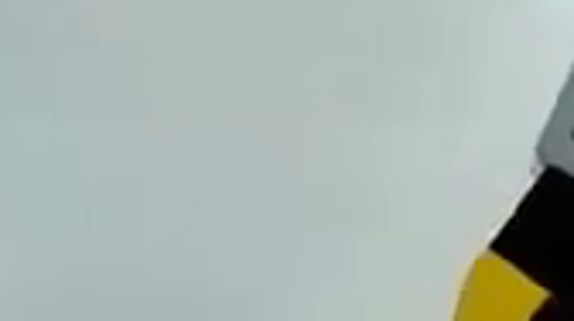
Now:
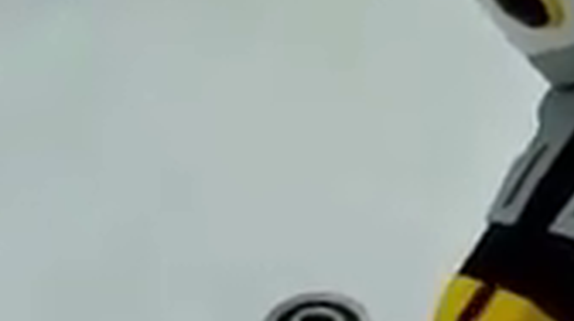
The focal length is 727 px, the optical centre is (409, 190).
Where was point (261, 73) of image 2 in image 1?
[211, 10]
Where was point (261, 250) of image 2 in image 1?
[237, 314]
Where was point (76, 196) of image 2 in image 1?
out of view
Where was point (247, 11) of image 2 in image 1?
out of view
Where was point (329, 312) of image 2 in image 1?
out of view
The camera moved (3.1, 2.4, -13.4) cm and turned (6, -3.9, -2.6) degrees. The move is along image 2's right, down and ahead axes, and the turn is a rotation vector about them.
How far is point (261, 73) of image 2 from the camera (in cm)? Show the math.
Same point in image 1: (211, 10)
Lens distortion: too large to triangulate
Estimated depth ≈ 47.5 cm
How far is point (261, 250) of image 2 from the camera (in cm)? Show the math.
Same point in image 1: (237, 314)
Lens distortion: small
With the camera's turn undone = (237, 314) rotated by (-6, 3.9, 2.6) degrees = (278, 385)
Parallax in y = 385 − 250 = 135 px
Pixels from centre = 385 − 190 = 195 px
Depth = (focal length × move down − pixels from centre × move ahead) ÷ parallax = (727 × 2.4 − 195 × (-13.4)) ÷ 135 = (1744.8 − (-2613)) ÷ 135 = 4357.8 ÷ 135 = 32.3 cm
